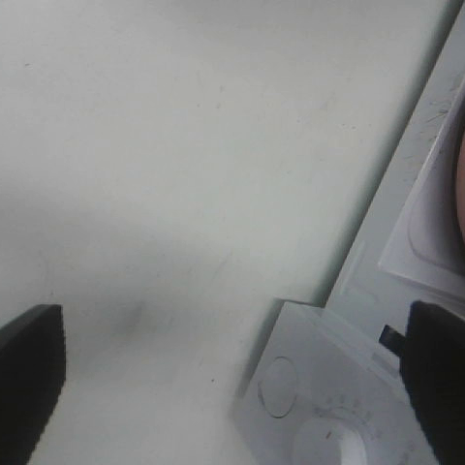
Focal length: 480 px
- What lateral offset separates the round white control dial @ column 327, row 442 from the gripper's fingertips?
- Right 49 millimeters.
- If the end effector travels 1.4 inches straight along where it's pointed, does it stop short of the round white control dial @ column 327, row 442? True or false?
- True.
